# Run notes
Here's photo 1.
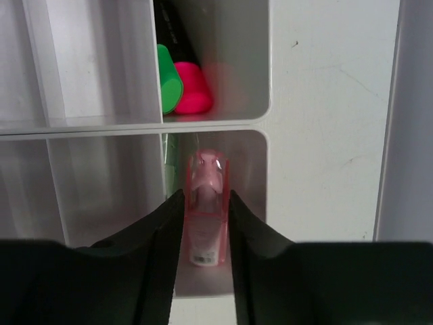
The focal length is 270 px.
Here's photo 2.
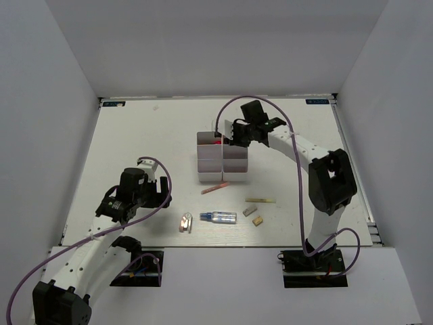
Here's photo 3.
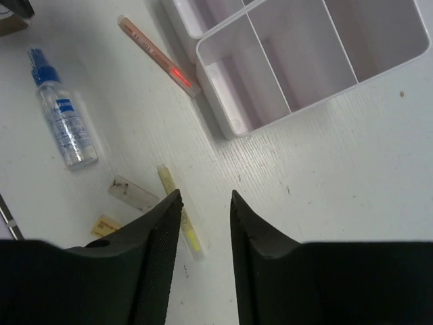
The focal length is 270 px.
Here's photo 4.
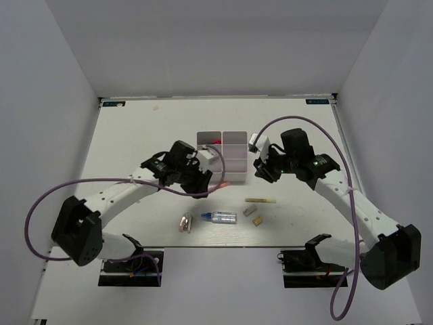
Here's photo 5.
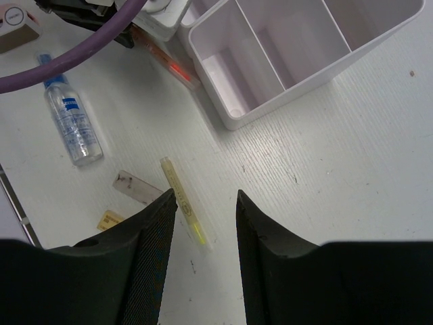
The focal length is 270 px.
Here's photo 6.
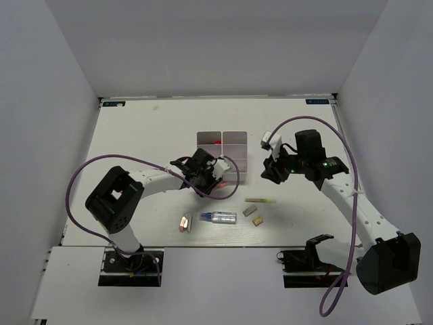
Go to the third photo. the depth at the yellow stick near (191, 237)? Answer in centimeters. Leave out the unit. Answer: 30.6
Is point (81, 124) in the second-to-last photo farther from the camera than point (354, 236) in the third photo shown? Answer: Nope
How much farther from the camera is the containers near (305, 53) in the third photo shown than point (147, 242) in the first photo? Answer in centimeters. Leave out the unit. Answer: 18.0
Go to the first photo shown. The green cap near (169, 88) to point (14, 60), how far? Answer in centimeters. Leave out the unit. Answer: 12.6
